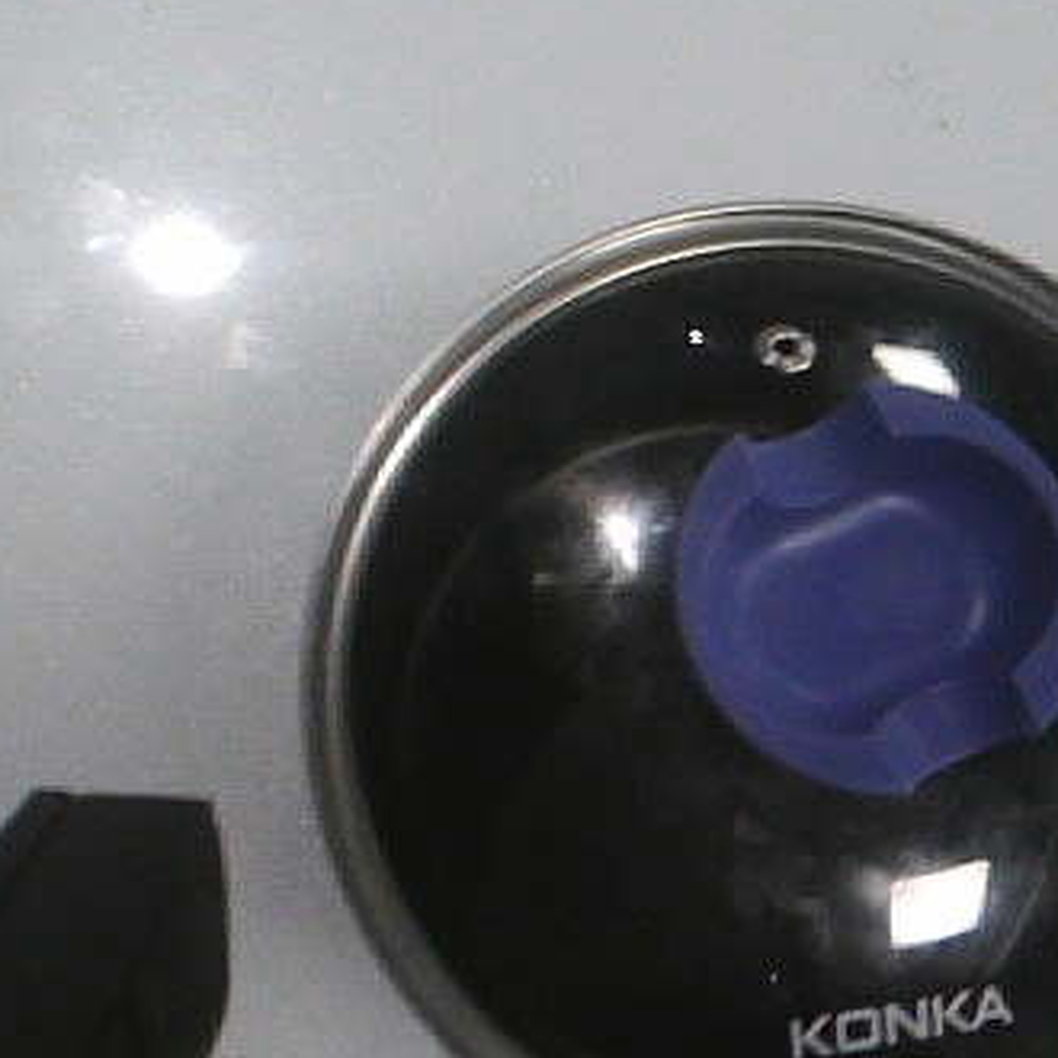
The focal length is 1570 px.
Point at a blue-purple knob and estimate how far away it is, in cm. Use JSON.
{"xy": [886, 578], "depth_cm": 23.0}
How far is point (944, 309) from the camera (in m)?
0.29
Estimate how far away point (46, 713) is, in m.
0.34
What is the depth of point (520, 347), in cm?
28.1
